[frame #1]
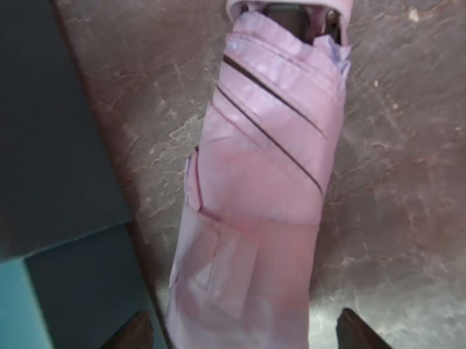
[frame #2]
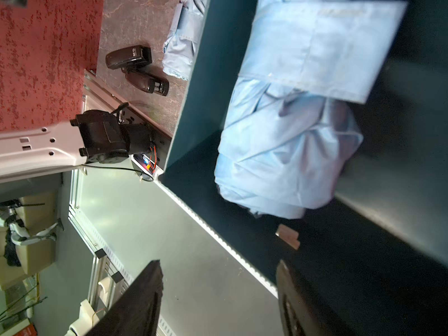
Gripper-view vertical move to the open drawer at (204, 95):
up
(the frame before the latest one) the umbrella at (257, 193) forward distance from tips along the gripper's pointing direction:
0.8 inches
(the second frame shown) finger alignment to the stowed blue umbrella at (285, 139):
1.3 inches to the right and 2.3 inches up
